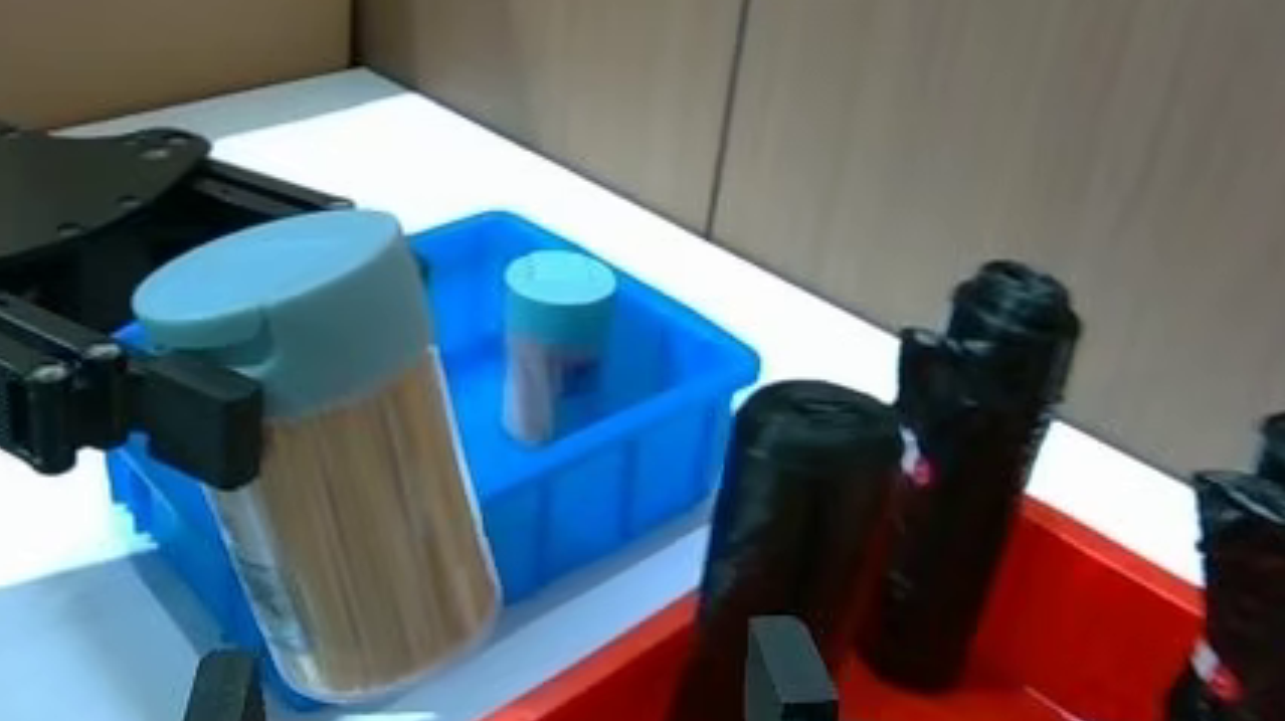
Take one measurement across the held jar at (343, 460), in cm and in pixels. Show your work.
Real span ≈ 8.8 cm
Opposite edges: (252, 228), (427, 671)
Span in the image = √((427 − 252)² + (671 − 228)²) = 476 px
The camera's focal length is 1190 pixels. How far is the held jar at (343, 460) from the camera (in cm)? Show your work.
Depth = focal length × real span / span in the image = 1190 × 8.8 / 476 = 22.0 cm
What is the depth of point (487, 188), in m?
0.800
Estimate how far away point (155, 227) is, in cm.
24.1
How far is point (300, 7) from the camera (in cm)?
93.1
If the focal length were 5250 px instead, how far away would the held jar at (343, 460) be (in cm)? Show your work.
Depth = focal length × real span / span in the image = 5250 × 8.8 / 476 = 97.1 cm
